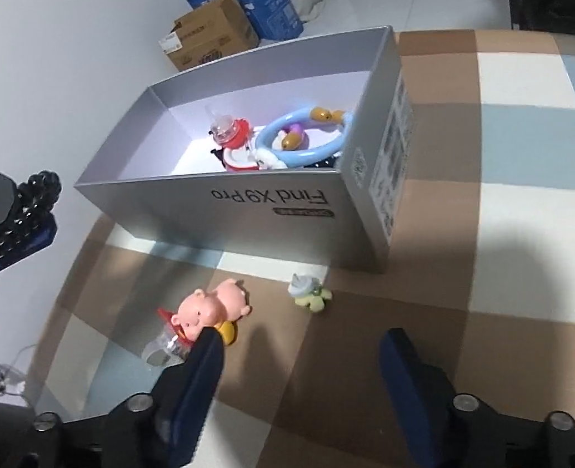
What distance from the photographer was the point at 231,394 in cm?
13.6

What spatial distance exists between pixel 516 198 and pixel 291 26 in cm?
136.2

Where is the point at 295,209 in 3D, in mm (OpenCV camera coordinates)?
(3, -8, 118)

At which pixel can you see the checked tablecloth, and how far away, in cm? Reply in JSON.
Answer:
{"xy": [573, 215], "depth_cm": 10.9}

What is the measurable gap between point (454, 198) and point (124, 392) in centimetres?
19.7

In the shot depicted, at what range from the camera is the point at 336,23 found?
1211mm

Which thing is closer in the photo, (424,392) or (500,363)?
(424,392)

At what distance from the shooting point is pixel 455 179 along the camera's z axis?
0.146 meters

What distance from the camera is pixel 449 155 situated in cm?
15.5

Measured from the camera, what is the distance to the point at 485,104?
16.2cm

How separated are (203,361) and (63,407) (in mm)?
173

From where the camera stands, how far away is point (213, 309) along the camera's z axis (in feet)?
0.472

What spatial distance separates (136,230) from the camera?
0.700ft

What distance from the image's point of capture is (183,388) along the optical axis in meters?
0.080

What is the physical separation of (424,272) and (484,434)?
8.0cm

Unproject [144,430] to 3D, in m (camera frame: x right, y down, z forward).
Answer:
(-0.034, 0.045, 0.066)

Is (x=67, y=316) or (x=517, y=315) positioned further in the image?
(x=67, y=316)

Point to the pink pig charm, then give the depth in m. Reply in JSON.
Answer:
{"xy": [215, 307], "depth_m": 0.145}

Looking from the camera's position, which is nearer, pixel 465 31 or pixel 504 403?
pixel 504 403
